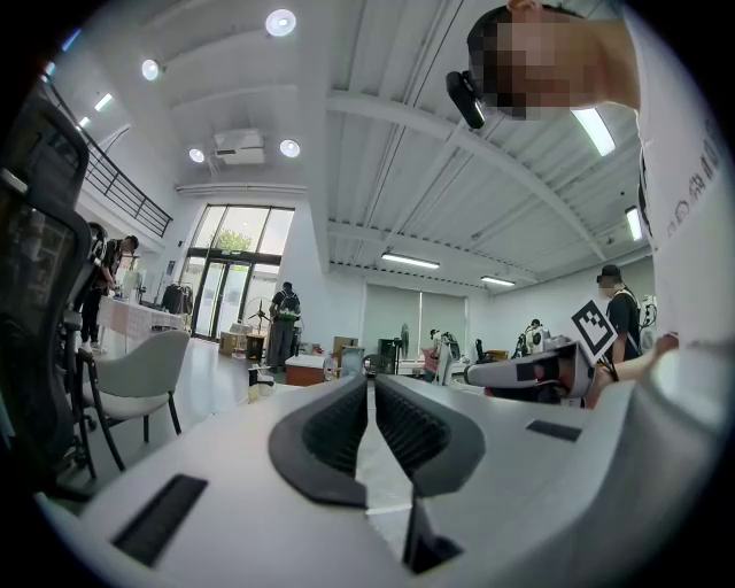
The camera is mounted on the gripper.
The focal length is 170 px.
(1) Camera-to-surface at (435, 376) range in m?
Solution: 3.9 metres
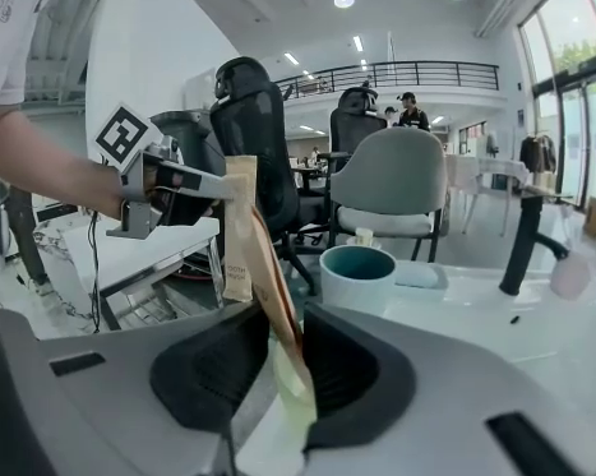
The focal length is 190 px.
(2) Camera-to-surface at (291, 246) range in m?
Solution: 1.2 metres
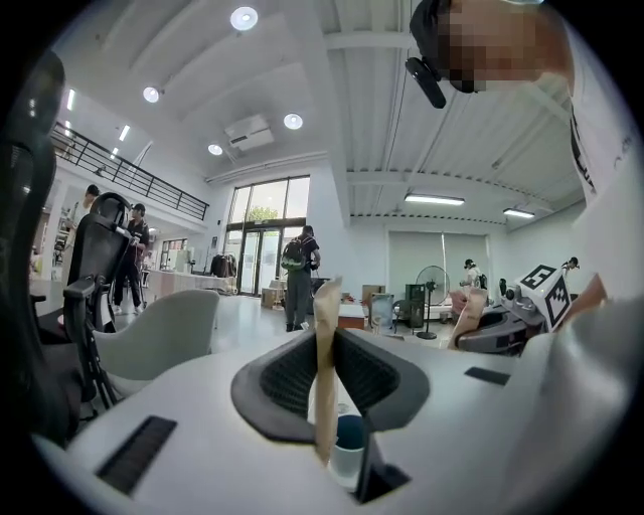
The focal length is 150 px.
(3) Camera-to-surface at (386, 211) range in m?
Solution: 3.7 metres
